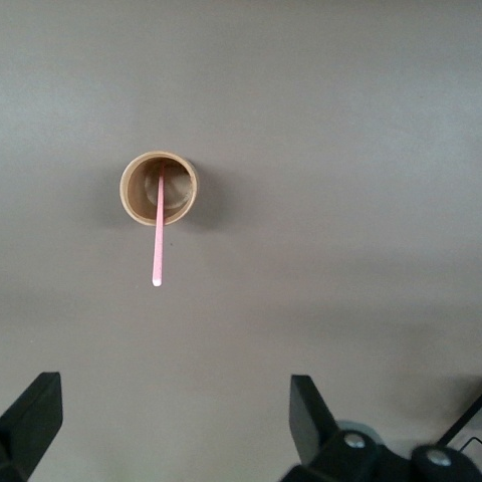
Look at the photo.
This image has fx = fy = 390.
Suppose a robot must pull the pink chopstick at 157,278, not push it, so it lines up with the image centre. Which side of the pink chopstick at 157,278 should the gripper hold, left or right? right
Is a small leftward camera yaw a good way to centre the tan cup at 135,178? yes
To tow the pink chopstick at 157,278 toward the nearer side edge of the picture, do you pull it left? yes
